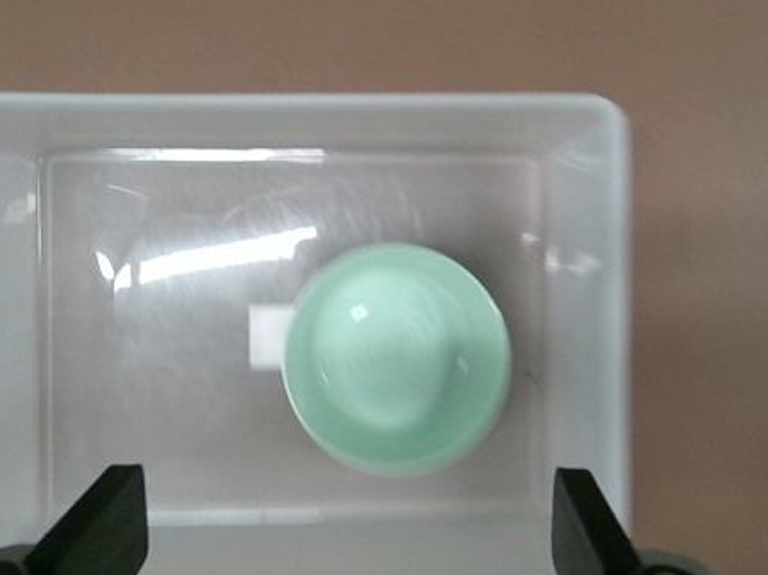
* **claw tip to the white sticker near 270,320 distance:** 25.7 centimeters
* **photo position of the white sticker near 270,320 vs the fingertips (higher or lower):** higher
